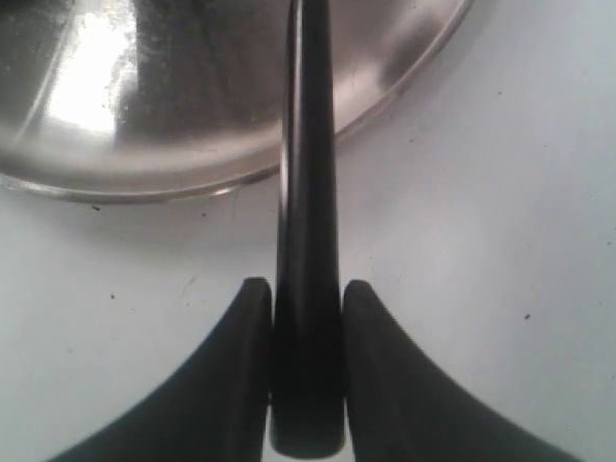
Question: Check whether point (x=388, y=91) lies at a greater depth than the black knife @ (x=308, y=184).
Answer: yep

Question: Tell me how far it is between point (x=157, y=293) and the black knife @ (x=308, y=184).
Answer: 0.083 meters

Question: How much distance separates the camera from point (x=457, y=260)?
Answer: 0.183 meters

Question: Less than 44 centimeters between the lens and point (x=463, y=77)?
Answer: yep

